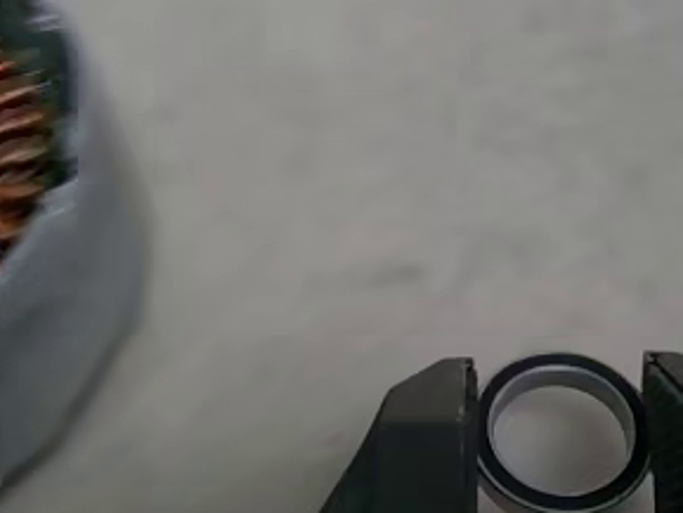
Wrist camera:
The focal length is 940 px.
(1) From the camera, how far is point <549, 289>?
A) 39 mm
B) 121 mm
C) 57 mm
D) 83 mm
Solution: B
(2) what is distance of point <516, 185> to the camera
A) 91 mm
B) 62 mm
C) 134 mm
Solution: C
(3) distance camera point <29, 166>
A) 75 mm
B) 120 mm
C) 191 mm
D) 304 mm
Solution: B
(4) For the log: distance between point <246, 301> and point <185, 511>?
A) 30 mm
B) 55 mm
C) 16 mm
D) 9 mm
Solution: A
